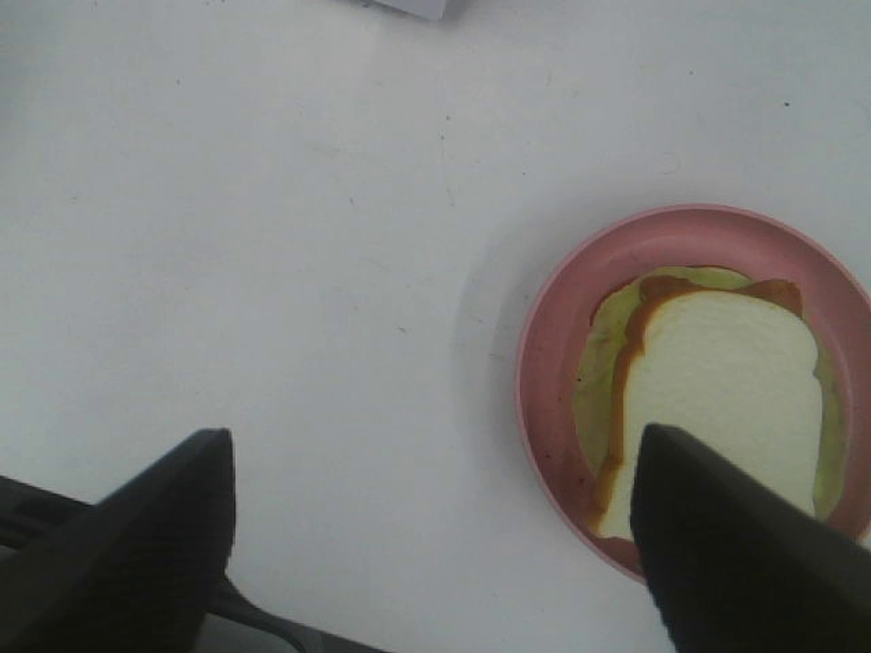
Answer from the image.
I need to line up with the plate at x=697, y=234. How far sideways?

Just about 0.155 m to the right.

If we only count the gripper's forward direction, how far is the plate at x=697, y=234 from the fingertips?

0.274 m forward.

